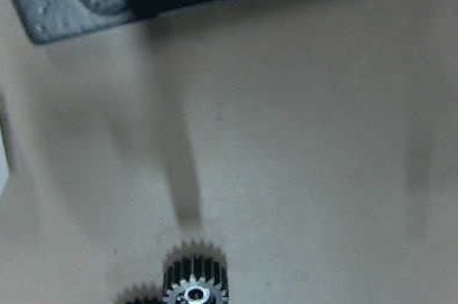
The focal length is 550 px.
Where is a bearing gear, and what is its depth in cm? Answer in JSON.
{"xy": [196, 284], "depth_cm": 17.7}
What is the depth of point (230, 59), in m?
0.154
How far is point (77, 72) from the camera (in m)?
0.149
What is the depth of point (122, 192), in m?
0.167
